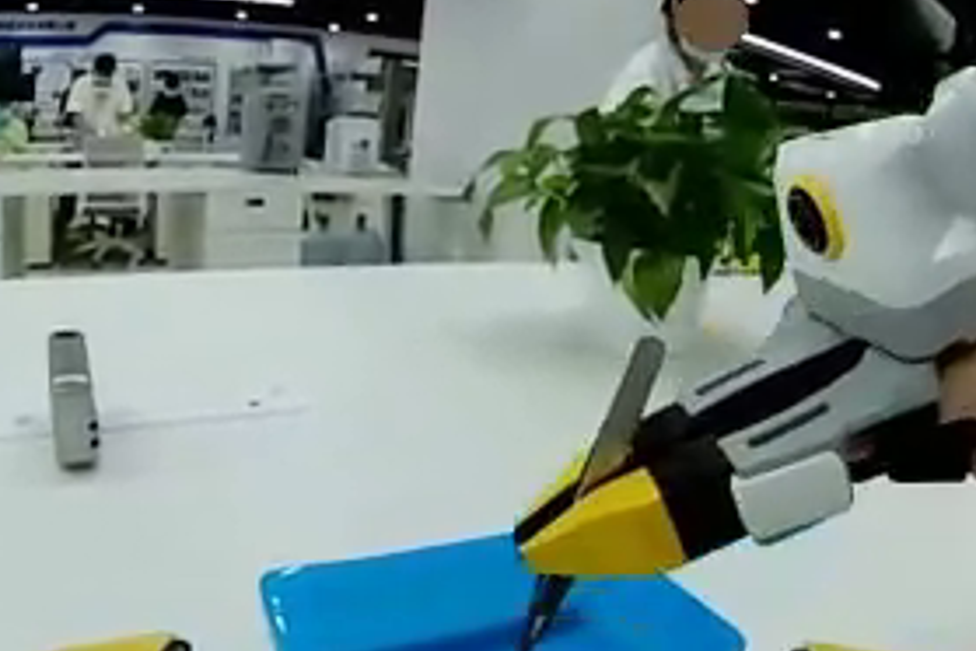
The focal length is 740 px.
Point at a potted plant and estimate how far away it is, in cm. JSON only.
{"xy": [655, 180], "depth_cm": 72.0}
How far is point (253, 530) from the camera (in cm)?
40.4
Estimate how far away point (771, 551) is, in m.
0.426
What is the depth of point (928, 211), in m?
0.180
